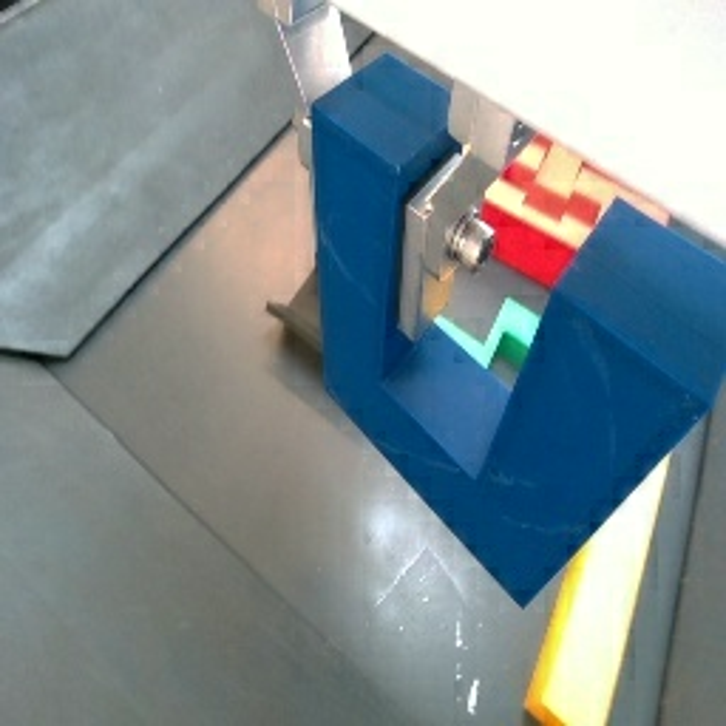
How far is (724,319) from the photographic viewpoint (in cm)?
8.1

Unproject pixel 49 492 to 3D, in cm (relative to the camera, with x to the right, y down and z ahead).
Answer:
(-21.7, 6.9, 31.2)

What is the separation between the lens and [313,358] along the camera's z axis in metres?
0.437

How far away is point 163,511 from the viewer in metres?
0.347

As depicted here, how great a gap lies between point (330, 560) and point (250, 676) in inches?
3.82

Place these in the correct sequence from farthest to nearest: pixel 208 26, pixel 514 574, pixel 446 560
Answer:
pixel 208 26 > pixel 446 560 > pixel 514 574

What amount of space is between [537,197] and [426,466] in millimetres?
401

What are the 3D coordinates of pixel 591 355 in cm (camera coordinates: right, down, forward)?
(4.6, -0.1, 8.7)

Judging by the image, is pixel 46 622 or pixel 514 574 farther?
pixel 46 622

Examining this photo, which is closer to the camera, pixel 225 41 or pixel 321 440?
pixel 321 440

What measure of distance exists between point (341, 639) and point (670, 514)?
0.952 ft

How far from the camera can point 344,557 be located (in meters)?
0.357

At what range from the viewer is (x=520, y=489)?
4.88 inches

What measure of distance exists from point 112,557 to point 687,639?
0.413 metres

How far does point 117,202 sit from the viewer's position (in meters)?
0.458

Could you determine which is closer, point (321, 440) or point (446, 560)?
point (446, 560)

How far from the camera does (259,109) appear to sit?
56.4 centimetres

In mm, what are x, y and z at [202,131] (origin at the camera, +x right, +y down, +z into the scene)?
(-179, -203, 517)

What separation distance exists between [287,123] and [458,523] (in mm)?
531

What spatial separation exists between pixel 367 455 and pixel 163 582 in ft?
0.585

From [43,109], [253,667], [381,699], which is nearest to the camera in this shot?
[253,667]

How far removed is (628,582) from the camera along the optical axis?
1.035ft

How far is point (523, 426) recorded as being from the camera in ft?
0.365
